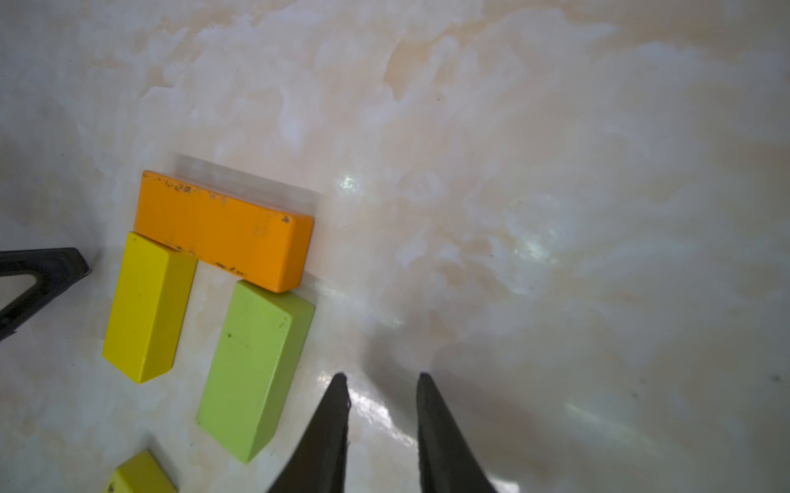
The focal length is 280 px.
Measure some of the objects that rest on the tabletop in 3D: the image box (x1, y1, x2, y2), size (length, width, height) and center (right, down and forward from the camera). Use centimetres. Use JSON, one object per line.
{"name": "green block", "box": [197, 281, 314, 463], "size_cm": [6.1, 3.2, 1.6], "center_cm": [-5.6, 4.5, 11.4]}

